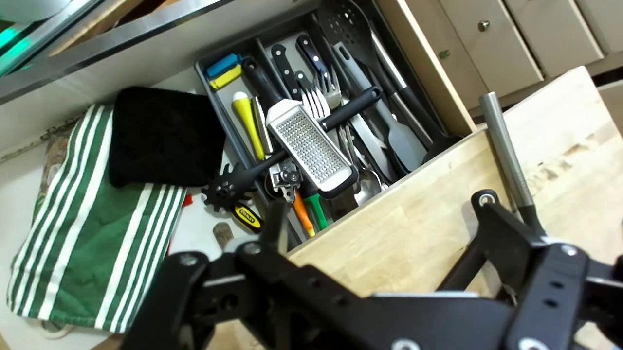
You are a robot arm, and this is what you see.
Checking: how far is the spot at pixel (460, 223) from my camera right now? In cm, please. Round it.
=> approx. 47 centimetres
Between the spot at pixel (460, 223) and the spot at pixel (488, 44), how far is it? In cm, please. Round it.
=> approx. 124 centimetres
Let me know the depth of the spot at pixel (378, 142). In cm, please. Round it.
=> approx. 63 centimetres
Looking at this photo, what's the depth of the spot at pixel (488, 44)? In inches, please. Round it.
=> approx. 56 inches
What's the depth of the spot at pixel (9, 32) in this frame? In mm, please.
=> approx. 487 millimetres
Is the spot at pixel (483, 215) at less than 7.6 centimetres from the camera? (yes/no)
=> no
